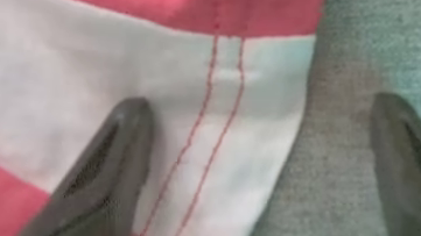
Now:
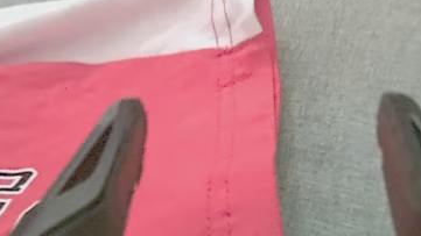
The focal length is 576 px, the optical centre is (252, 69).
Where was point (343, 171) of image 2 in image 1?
out of view
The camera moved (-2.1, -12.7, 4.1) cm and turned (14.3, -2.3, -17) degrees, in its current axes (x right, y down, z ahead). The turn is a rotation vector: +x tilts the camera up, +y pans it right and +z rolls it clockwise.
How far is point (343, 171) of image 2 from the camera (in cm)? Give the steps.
Match in image 1: out of view, so can't triangulate
Estimated depth ≈ 17.2 cm
